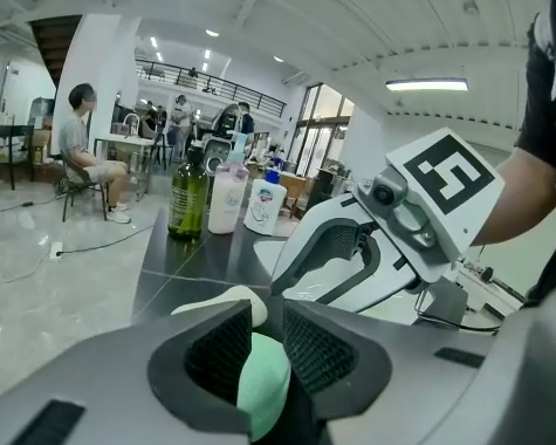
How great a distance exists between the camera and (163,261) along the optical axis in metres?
0.216

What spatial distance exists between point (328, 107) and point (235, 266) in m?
7.180

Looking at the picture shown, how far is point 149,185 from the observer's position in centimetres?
226.8

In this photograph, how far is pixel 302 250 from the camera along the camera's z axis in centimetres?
16.3

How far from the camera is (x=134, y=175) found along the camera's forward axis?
1994 mm

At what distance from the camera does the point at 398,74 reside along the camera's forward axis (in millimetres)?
1970

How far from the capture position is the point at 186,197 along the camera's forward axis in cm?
24.9

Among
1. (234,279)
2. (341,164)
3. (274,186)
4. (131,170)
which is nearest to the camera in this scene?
(234,279)

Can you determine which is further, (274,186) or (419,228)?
(274,186)

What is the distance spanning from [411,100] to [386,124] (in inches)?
45.39

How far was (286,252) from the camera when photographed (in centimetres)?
16.4

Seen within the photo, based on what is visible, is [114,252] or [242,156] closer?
[242,156]

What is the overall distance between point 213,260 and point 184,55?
27.721ft

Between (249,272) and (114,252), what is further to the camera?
(114,252)

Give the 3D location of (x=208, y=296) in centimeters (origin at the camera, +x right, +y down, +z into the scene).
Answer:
(-8.2, 9.1, 19.6)

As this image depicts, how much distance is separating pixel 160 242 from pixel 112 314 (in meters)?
1.016

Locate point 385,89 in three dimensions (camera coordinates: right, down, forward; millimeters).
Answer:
(2097, -2486, 2589)

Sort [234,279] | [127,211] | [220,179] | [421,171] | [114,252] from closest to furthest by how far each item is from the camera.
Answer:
1. [421,171]
2. [234,279]
3. [220,179]
4. [114,252]
5. [127,211]

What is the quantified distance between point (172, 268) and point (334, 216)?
21.2cm

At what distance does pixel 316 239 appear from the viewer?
165mm

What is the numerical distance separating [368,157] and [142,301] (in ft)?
16.557

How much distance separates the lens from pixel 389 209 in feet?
0.424

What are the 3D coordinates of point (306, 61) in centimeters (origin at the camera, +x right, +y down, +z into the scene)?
(53.0, -275.2, 236.0)
